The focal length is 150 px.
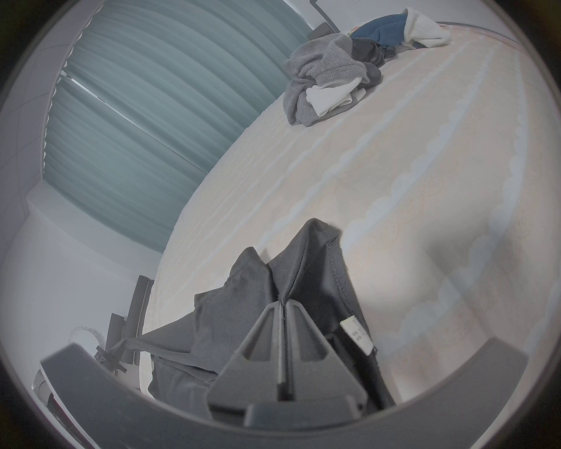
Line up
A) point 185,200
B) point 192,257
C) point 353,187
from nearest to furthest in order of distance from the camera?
point 353,187 → point 192,257 → point 185,200

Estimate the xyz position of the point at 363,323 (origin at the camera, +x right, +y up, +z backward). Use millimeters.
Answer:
(53, -62, -78)

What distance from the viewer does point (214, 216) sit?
15.42 inches

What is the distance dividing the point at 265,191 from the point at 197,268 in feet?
0.784

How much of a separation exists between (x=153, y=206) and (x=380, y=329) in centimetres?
214.4

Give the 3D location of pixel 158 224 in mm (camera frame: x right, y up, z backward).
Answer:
(-1601, 7, -1658)

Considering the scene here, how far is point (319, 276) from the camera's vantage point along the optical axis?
0.109 m

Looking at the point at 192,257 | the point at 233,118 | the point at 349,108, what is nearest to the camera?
the point at 349,108

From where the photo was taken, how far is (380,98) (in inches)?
6.41

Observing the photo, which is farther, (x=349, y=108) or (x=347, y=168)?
(x=349, y=108)

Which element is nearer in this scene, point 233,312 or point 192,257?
point 233,312

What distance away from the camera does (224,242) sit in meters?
0.271

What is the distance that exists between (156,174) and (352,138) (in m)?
1.835

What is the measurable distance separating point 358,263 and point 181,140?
5.453 ft

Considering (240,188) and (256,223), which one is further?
(240,188)

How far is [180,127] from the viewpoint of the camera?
107.9 centimetres

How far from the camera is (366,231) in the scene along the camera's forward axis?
10.9 centimetres

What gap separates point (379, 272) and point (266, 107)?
152.8 cm

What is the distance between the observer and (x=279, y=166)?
264 millimetres

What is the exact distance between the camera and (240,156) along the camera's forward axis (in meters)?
0.559

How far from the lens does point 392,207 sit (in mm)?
101

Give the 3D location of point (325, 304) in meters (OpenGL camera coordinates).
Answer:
(0.032, -0.055, -0.095)

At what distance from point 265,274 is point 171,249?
844 mm
